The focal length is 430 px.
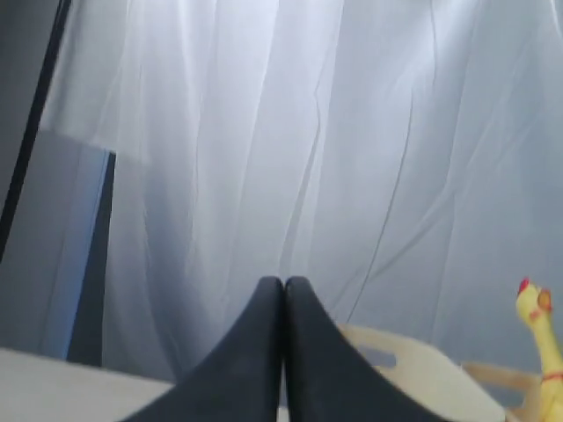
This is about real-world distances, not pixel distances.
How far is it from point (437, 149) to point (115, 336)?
75.2 centimetres

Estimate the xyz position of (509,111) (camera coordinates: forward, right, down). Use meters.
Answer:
(0.823, 0.431, -0.151)

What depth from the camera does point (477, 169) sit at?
829 millimetres

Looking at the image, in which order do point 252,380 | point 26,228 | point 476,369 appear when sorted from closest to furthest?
1. point 252,380
2. point 476,369
3. point 26,228

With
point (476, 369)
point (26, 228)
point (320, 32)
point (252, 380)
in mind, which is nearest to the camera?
point (252, 380)

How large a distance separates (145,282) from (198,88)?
40.4 cm

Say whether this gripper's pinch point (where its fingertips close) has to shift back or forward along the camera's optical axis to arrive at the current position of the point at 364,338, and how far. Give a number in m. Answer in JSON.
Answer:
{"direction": "forward", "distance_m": 0.559}

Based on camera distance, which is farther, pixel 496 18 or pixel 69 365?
pixel 496 18

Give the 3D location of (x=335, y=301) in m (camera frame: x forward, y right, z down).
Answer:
(0.834, 0.105, 0.213)

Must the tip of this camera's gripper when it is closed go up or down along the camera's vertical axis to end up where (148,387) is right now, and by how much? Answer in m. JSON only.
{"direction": "down", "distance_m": 0.260}

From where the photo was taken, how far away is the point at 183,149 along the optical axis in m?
0.84

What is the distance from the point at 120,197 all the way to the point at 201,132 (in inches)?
8.66

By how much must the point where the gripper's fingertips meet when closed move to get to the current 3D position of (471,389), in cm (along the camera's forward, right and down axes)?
(42.7, 23.6, 21.6)

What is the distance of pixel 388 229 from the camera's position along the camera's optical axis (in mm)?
829

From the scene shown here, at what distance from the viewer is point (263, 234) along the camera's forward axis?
2.757 feet

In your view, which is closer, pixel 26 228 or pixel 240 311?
pixel 240 311

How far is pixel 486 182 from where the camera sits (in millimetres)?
830

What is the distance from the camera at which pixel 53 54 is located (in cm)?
79.0

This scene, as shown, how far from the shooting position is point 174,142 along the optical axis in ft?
2.77

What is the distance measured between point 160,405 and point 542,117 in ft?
3.07

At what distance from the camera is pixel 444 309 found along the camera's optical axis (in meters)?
0.84

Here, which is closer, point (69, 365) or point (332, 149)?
point (69, 365)

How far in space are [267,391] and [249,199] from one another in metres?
0.78

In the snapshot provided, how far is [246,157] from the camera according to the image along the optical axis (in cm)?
83.4

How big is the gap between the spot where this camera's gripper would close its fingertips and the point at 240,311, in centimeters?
76.3

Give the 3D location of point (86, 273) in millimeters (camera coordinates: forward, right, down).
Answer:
(935, -416, 177)

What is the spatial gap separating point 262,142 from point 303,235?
0.637 feet
